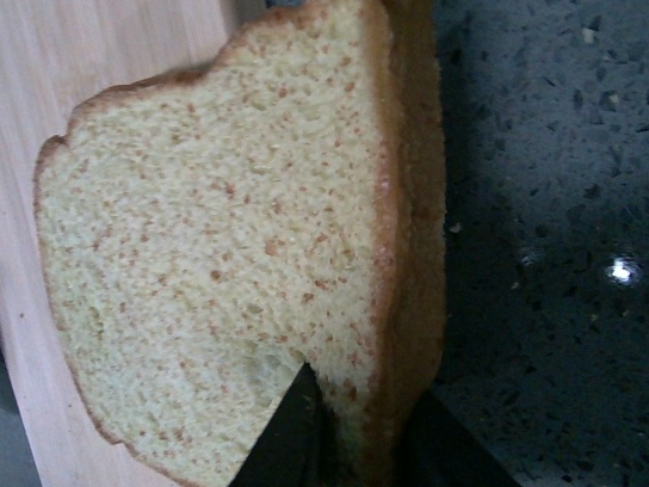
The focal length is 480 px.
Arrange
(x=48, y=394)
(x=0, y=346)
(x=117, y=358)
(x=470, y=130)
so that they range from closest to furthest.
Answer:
(x=470, y=130)
(x=117, y=358)
(x=48, y=394)
(x=0, y=346)

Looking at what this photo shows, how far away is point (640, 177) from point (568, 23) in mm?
29

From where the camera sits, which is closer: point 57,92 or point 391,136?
point 391,136

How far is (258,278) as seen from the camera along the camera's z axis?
95 millimetres

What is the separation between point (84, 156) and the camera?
12.7 centimetres

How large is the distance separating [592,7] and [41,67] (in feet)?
0.56

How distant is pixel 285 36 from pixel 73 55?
4.20 inches

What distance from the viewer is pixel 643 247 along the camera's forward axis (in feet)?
0.28

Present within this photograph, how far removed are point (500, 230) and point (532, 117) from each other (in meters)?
0.02

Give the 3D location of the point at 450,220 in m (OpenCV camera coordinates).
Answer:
(0.027, -0.005, 0.104)

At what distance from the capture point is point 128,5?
0.13 meters

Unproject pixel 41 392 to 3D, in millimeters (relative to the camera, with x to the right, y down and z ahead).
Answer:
(-148, 78, 237)

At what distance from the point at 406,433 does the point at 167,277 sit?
68mm

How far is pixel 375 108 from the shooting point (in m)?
0.07

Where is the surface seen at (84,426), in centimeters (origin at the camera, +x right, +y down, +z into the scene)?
(-11.1, 8.5, 21.0)

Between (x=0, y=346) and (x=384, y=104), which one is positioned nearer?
(x=384, y=104)

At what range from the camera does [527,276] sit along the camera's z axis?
0.318 ft

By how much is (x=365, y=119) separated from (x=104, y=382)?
12.2 centimetres

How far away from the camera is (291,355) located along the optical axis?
0.09 m

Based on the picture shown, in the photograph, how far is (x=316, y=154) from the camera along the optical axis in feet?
0.27

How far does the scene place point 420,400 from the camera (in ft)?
0.28

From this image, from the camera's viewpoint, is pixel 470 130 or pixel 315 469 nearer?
pixel 315 469

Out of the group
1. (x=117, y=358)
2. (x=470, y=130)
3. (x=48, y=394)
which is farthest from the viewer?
(x=48, y=394)
